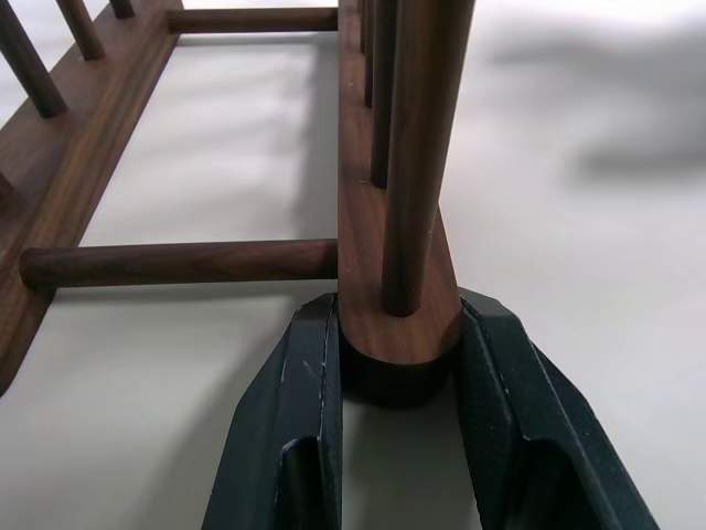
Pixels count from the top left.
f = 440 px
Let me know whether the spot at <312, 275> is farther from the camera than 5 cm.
yes

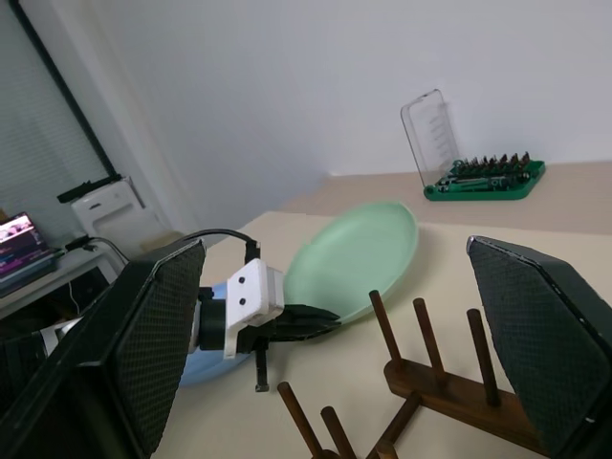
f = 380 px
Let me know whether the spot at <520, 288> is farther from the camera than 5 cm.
yes

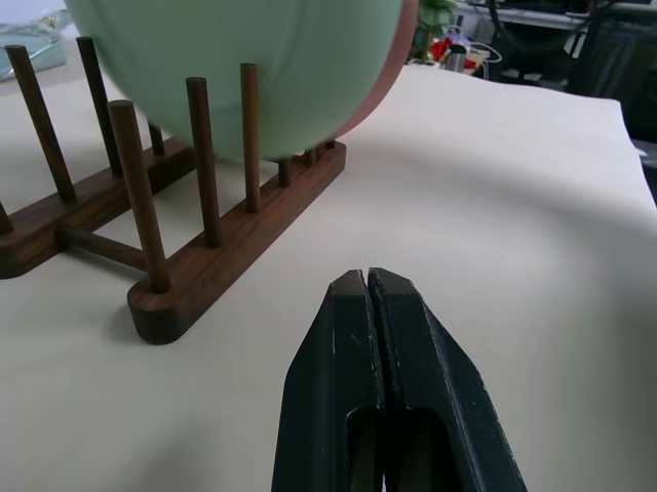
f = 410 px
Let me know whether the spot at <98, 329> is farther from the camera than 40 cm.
no

